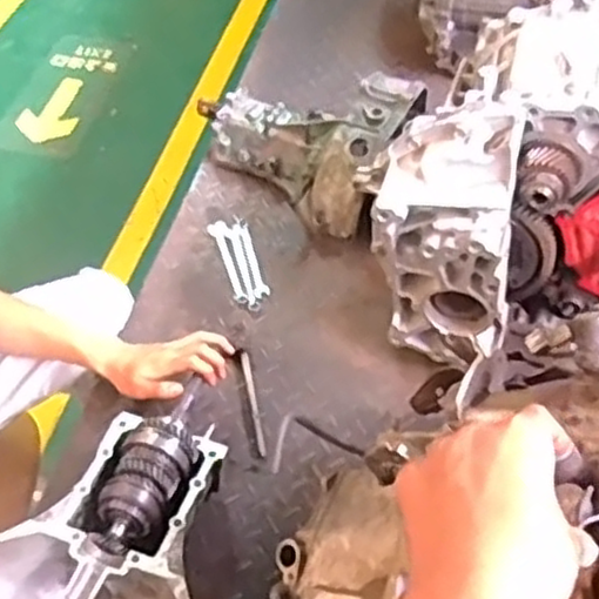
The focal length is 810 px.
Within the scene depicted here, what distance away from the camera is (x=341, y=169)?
1230mm

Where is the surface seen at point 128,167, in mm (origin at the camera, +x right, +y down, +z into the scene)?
(-520, -402, 2462)

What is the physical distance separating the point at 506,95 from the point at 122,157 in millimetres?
1746

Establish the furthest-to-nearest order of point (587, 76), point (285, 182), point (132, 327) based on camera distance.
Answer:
point (285, 182) > point (132, 327) > point (587, 76)

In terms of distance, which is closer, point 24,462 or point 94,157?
point 24,462

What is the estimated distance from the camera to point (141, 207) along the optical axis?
92.35 inches

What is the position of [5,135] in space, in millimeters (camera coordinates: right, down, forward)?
(-924, -515, 2530)

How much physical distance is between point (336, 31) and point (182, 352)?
891 millimetres

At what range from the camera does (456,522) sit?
0.361m

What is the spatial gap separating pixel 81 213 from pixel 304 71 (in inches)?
39.68

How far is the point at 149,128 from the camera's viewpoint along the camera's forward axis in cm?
255.4

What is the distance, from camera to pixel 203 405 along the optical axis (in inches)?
43.23

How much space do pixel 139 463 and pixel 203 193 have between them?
590 millimetres

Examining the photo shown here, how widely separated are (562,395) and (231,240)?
772 mm

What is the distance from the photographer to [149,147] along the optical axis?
250.2 centimetres

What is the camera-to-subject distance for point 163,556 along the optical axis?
84.3 centimetres

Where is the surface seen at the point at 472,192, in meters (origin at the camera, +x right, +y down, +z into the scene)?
(0.193, -0.120, 0.919)

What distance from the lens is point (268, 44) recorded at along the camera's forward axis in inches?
64.28

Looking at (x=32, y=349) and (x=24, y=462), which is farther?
(x=24, y=462)

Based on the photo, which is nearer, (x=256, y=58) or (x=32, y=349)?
(x=32, y=349)

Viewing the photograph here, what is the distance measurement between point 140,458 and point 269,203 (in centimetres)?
56.5

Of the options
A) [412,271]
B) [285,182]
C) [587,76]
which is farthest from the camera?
[285,182]

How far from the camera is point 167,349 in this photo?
102.8 centimetres
